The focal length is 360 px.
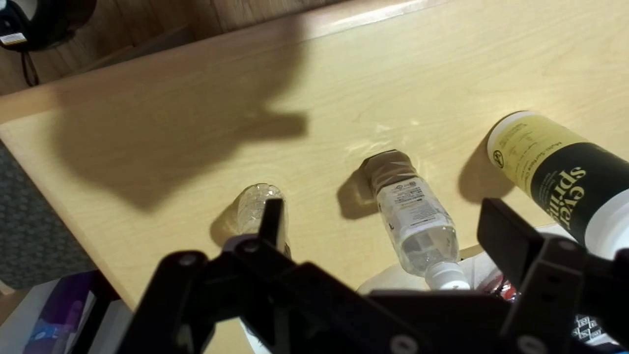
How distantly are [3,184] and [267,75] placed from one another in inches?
26.83

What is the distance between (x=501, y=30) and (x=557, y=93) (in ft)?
0.394

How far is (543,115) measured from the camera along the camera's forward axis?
47.0cm

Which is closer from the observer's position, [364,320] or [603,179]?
[364,320]

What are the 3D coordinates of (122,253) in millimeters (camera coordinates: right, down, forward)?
(-274, 107, 509)

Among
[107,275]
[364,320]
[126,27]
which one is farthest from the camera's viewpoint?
[126,27]

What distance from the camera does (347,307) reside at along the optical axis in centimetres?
8.3

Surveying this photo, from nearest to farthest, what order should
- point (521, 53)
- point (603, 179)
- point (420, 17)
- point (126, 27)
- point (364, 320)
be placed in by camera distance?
point (364, 320)
point (603, 179)
point (420, 17)
point (521, 53)
point (126, 27)

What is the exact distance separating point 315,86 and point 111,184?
0.928 ft

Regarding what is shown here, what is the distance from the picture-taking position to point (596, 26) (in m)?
0.420

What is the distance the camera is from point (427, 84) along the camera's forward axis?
0.434 meters

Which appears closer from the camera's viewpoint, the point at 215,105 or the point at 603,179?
the point at 603,179

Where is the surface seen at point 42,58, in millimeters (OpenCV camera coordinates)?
(-809, -351, 1063)

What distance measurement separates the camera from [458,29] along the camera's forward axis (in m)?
0.406

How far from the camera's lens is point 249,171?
0.466 m

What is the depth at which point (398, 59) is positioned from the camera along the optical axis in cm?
41.5

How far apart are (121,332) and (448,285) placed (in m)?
1.330

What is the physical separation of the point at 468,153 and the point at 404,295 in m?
0.434

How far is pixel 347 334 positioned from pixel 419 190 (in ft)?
1.069

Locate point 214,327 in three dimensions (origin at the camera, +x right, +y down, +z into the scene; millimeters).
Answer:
(-32, 47, 115)

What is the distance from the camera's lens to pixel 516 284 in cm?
13.2

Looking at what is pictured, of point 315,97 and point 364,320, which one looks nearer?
point 364,320

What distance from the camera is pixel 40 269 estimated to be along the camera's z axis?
85.7 cm
